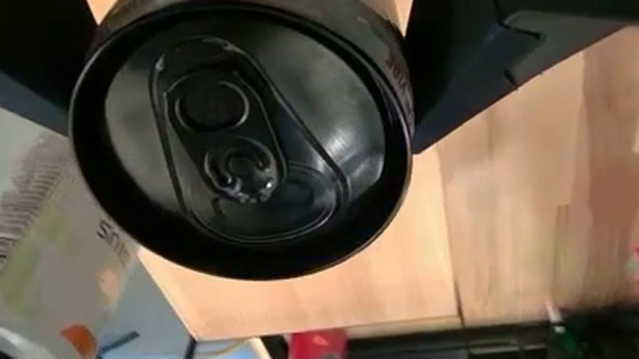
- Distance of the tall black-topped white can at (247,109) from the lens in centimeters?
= 8.0
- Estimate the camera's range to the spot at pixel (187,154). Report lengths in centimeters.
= 8.6
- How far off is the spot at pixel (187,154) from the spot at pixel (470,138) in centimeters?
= 39.0
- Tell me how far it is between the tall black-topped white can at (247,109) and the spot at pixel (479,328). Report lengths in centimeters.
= 58.8
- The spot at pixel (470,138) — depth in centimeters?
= 44.6
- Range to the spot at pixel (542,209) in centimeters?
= 49.0
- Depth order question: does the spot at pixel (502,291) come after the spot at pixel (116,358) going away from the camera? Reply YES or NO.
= NO
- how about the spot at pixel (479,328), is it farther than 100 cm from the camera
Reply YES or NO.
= NO
